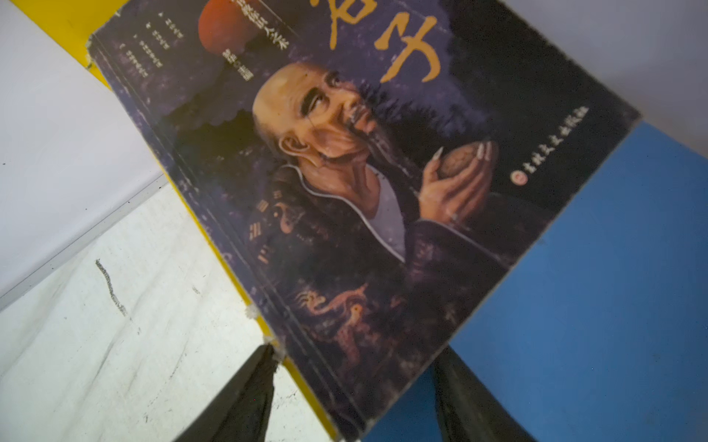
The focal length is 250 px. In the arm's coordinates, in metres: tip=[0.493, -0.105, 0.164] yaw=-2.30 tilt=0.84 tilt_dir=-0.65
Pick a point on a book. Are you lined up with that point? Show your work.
Book: at (374, 143)
Where the gripper would land, going straight down: (347, 356)
Offset right in the picture ~ 0.013 m
Offset up in the picture ~ 0.067 m
Picture right, in the arm's axes = (cos(yaw), sin(yaw)) = (cos(-2.30), sin(-2.30)) = (-0.666, -0.746)
Picture up, in the arm's axes = (-sin(yaw), cos(yaw)) = (0.746, -0.666)
Move = offset right * picture right + offset up * picture up = 0.013 * (-0.666, -0.746) + 0.067 * (0.746, -0.666) = (0.041, -0.054) m
Target = tip + move = (0.493, -0.105) + (0.041, -0.054) = (0.534, -0.159) m
Length of the move = sqrt(0.041**2 + (-0.054)**2) = 0.068 m
Lined up (within 0.02 m)? 0.068 >= 0.02, so no
